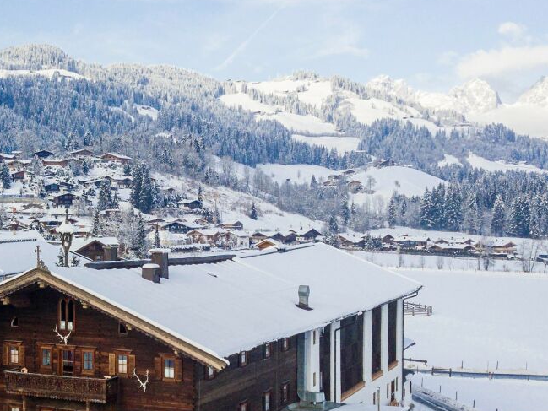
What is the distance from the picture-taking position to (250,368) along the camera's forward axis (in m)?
27.2

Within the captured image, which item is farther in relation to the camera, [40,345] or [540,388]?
[540,388]

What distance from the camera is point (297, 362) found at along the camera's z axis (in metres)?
31.5

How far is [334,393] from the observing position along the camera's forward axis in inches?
1319

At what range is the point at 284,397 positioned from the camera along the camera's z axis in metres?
30.3

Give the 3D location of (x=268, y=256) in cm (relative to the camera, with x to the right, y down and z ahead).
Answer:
(-32, 288, 4079)

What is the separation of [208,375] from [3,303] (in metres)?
8.38

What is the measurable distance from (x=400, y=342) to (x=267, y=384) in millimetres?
18879

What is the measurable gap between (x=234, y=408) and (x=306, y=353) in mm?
6111

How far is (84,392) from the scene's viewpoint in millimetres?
24024

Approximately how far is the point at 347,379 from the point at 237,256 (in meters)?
8.38

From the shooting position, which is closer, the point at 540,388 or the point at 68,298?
the point at 68,298

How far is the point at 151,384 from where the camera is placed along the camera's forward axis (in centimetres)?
2409

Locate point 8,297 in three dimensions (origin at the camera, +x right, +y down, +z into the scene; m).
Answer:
(-9.73, 3.35, 25.51)

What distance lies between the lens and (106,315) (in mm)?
24281

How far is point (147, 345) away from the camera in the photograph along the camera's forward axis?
24.2 meters

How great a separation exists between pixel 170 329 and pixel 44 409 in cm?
708

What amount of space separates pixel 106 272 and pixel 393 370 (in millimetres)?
23475

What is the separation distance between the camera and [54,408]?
25.5 m

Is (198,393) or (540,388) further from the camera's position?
(540,388)

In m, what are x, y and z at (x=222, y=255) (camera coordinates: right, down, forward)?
(-2.64, 2.54, 36.46)
